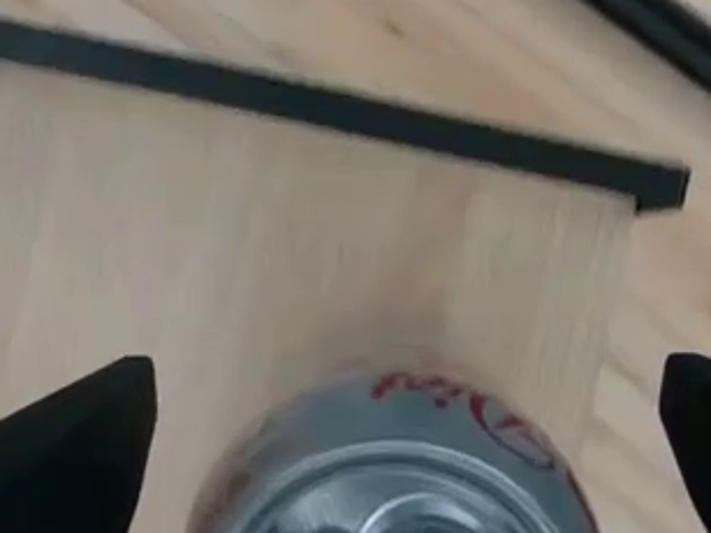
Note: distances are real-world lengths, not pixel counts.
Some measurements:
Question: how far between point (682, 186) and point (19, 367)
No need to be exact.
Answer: 19 cm

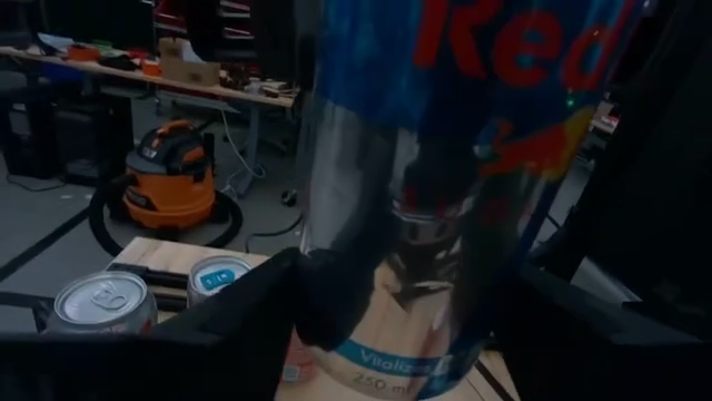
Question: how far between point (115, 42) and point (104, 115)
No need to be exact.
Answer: 102 cm

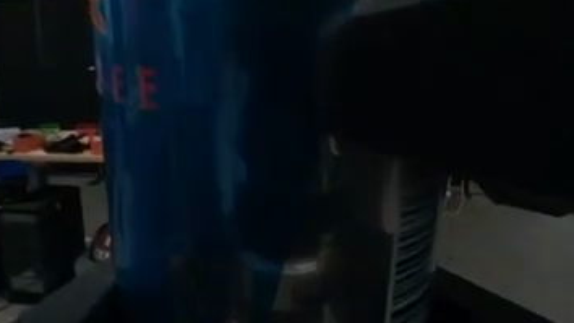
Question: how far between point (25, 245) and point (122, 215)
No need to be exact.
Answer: 282 cm

